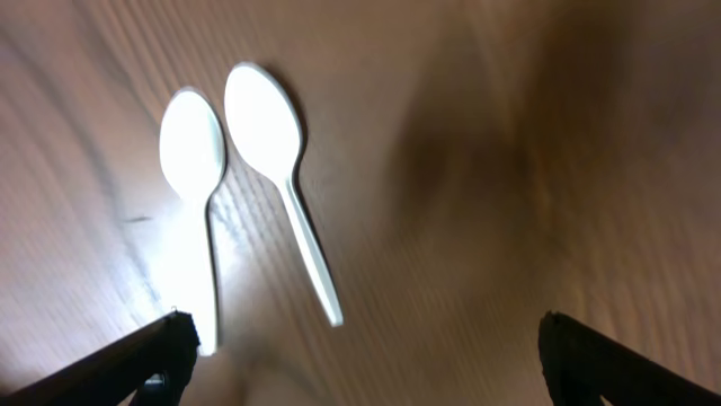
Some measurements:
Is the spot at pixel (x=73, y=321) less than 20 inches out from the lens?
yes
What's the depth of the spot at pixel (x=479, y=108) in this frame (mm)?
About 222 millimeters from the camera.
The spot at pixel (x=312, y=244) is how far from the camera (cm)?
Looks like 23 centimeters.
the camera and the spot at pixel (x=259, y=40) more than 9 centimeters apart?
yes
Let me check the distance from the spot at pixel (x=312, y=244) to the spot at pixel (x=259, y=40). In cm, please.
Close to 13 centimeters.
